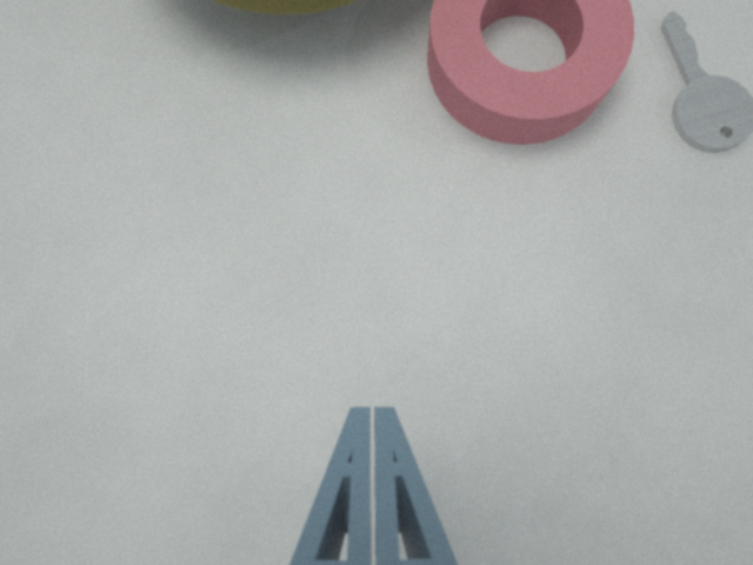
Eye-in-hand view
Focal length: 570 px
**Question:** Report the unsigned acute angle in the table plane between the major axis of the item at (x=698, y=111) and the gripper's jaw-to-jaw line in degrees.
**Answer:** 56

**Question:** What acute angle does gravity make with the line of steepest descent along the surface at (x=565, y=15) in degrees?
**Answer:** 0

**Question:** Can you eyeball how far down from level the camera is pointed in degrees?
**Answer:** 80

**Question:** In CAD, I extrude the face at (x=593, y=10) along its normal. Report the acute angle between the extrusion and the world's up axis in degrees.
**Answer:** 0

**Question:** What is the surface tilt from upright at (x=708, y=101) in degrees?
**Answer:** 90

